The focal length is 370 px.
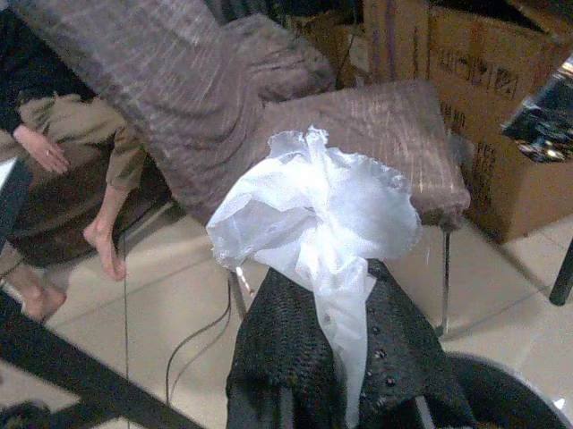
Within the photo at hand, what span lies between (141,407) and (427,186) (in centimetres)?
44.8

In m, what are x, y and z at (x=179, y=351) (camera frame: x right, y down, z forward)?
(-0.265, 0.332, 0.871)

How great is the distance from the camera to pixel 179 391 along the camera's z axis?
2.648 feet

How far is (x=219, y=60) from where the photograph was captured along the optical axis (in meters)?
0.658

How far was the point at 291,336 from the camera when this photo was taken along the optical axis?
0.206ft

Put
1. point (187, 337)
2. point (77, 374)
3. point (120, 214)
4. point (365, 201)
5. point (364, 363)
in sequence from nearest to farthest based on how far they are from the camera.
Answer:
point (364, 363) < point (365, 201) < point (77, 374) < point (187, 337) < point (120, 214)

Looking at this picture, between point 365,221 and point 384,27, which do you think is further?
point 384,27

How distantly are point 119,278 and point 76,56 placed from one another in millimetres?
754

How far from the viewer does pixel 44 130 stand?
3.351ft

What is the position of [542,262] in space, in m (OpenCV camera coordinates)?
(0.576, 0.115, 0.839)

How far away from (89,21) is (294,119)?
37.4cm

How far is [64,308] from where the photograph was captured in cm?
104.7

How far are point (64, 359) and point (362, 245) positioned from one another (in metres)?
0.284

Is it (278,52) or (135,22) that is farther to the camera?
(278,52)

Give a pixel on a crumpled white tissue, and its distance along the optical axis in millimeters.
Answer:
(313,210), 76 millimeters

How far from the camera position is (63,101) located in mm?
1059

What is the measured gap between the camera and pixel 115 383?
1.025 feet

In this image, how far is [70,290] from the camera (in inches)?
43.18
